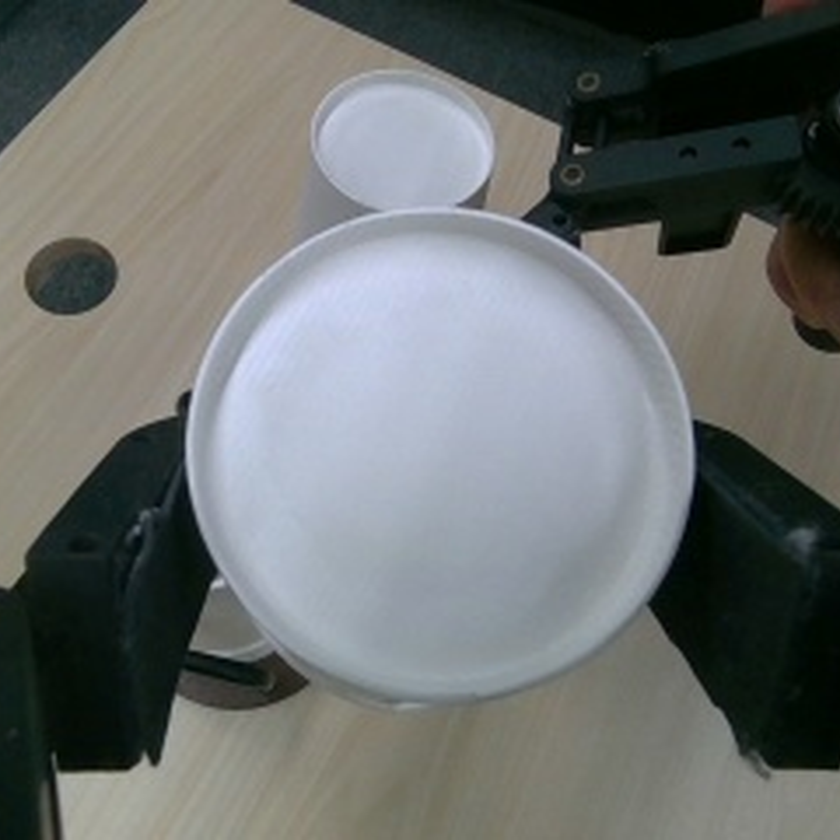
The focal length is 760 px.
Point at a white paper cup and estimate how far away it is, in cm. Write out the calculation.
Pixel: (439, 446)
Opposite edges: (218, 565), (660, 344)
Apparent span = √((660 - 218)² + (565 - 344)²) = 494 px
True span ≈ 5.4 cm
Depth = focal length · true span / apparent span = 760 · 5.4 / 494 = 8.3 cm
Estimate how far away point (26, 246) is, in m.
0.425
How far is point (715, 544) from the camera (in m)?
0.081
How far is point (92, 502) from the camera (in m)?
0.078
